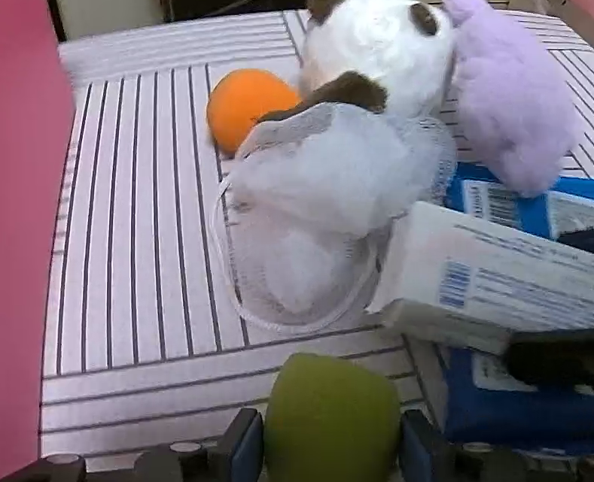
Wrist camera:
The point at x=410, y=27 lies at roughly 23 cm from the camera.
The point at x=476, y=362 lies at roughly 17 cm from the camera.
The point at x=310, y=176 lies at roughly 17 cm from the camera.
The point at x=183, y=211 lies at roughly 24 cm from the camera.
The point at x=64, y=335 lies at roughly 20 cm from the camera.
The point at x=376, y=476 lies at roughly 14 cm from the camera.
